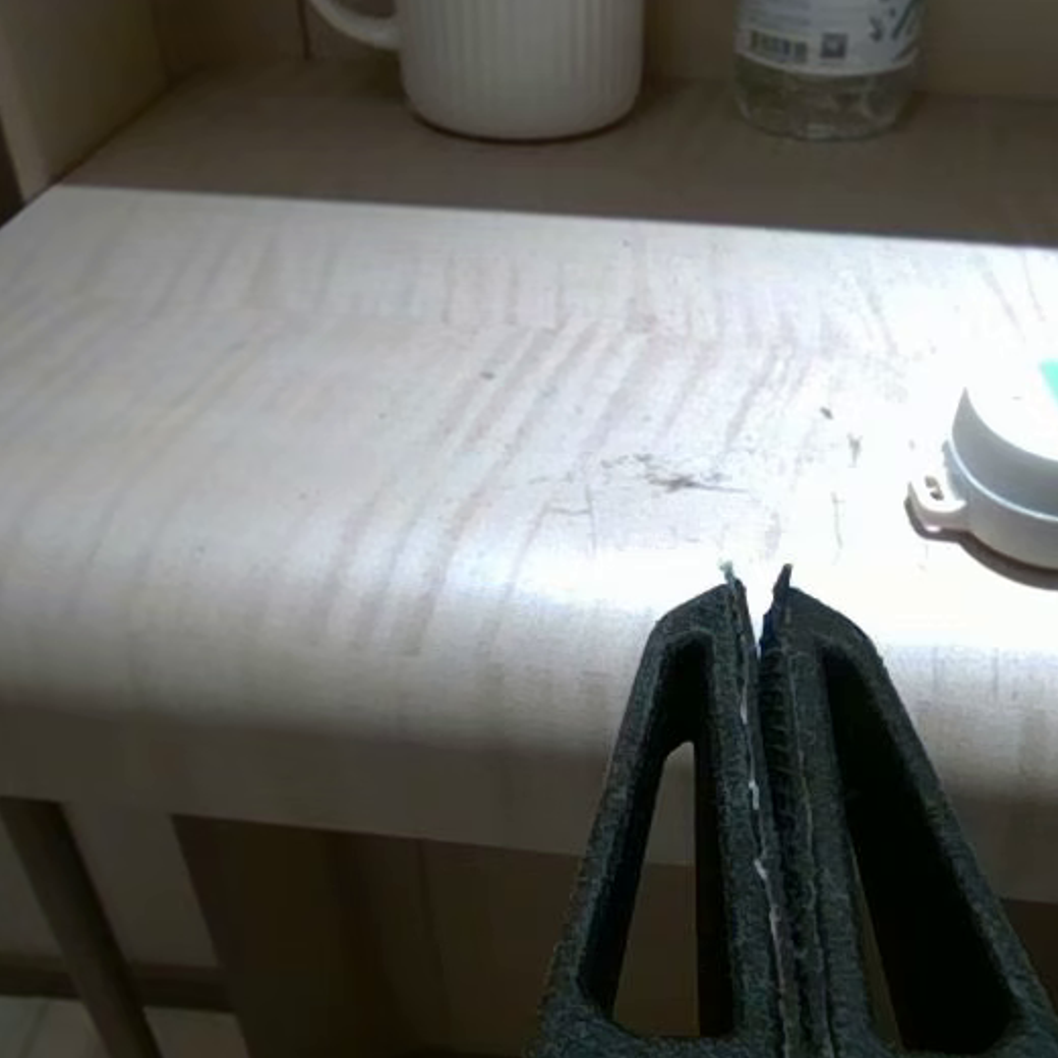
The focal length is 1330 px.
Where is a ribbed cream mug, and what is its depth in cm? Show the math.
Location: (513, 29)
Opposite edges: (346, 35), (641, 35)
Span in the image = 641 - 346 = 295 px
Physical span: about 11.1 cm
Distance from the camera = focal length * physical span / span in the image = 1330 * 11.1 / 295 = 50.0 cm
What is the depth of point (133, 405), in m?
0.343
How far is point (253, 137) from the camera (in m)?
0.493
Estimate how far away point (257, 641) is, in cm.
29.7
